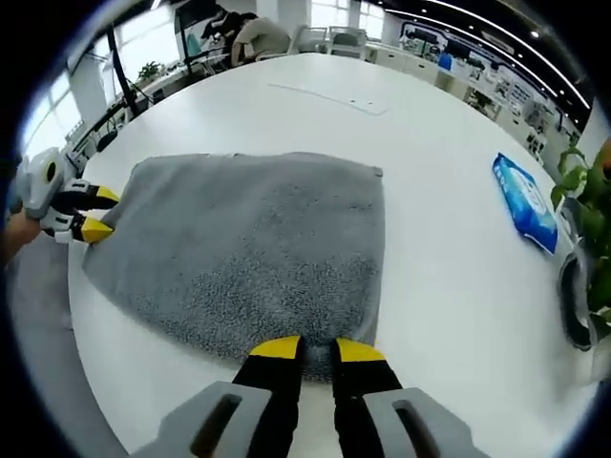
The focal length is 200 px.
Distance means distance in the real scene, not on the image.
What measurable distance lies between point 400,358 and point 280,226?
125 millimetres

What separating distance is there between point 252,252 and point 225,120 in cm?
27.0

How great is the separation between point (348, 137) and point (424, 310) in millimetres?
216

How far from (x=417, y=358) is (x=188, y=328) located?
0.158 metres

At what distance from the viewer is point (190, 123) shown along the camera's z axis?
0.275 metres

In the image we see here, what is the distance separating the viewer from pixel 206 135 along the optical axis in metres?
0.242

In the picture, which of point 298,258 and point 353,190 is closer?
point 298,258

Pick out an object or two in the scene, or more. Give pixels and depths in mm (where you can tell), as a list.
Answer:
- blue wipes pack (523, 200)
- white round table (449, 315): 126 mm
- potted plant (583, 258)
- grey towel (258, 247): 131 mm

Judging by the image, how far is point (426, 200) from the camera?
182 mm

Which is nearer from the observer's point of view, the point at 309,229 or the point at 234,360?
the point at 234,360

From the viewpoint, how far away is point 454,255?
0.152m

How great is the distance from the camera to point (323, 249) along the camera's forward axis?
129 millimetres

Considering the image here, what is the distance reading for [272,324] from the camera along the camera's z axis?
109 millimetres

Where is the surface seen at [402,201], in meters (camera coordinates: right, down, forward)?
(0.086, -0.041, 0.180)

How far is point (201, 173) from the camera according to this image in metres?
0.167

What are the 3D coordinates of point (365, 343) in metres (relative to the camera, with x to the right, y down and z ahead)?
(0.031, 0.059, 0.108)

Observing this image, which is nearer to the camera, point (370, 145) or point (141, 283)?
point (141, 283)

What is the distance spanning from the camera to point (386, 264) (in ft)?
0.484
